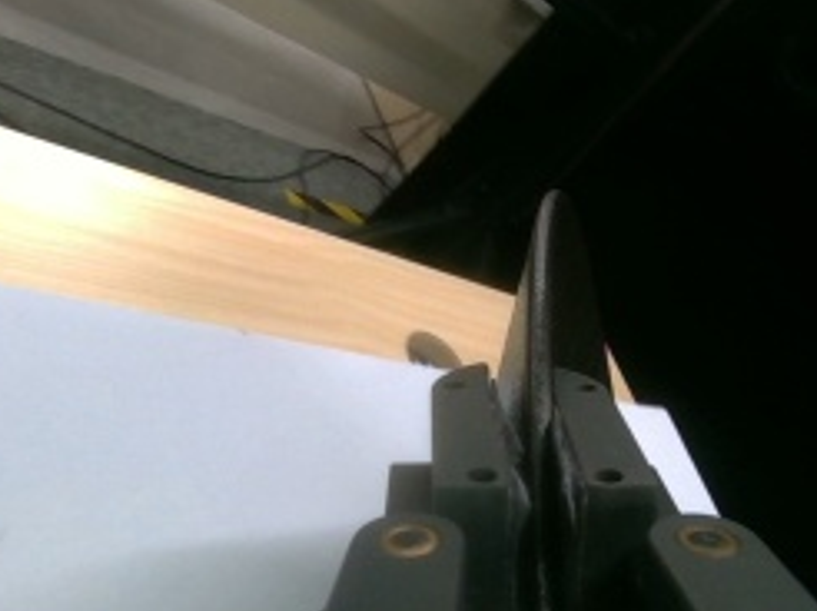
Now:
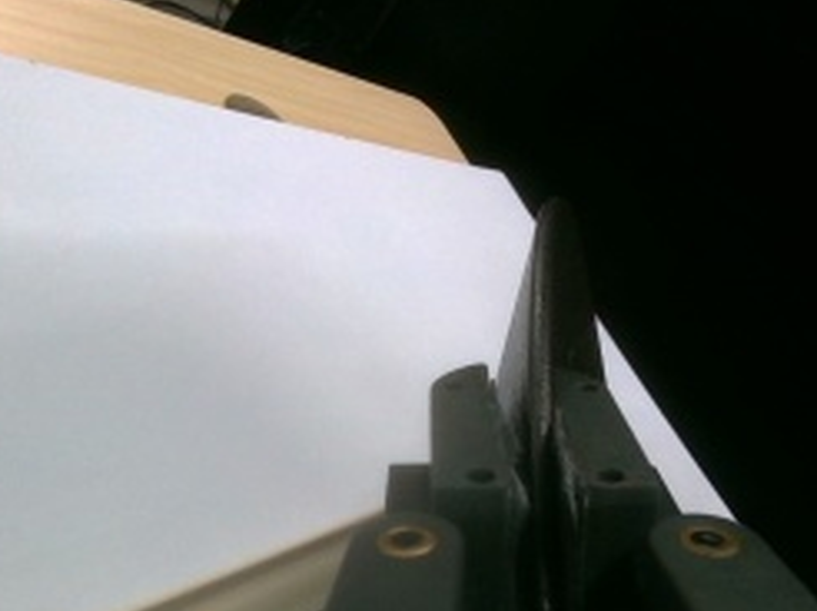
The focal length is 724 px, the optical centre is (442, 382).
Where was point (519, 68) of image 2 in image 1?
[672, 260]
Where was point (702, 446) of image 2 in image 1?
out of view
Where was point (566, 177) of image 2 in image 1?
[708, 373]
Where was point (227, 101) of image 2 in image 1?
[409, 340]
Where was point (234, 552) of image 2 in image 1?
out of view
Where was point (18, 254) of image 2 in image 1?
[195, 570]
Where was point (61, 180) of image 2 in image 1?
[249, 471]
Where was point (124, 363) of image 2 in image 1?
out of view
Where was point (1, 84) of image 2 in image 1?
[211, 361]
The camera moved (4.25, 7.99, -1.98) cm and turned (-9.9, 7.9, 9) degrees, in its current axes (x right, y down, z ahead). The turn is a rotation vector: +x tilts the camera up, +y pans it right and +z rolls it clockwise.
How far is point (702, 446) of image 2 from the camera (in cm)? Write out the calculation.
In image 1: out of view, so can't triangulate
Estimated depth ≈ 129.4 cm
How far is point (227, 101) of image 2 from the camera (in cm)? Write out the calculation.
In image 1: (409, 340)
Lens distortion: small
Corrected for the turn = (409, 340) rotated by (9.9, -7.9, -9) degrees = (289, 225)
Disparity in y = 225 − 101 = 124 px
Pixels from centre = 225 − 382 = -157 px
Depth = (focal length × move down − pixels from centre × move ahead) ÷ disparity = (724 × 7.99 − (-157) × (-1.98)) ÷ 124 = (5784.76 − 310.86) ÷ 124 = 5473.9 ÷ 124 = 44.1 cm
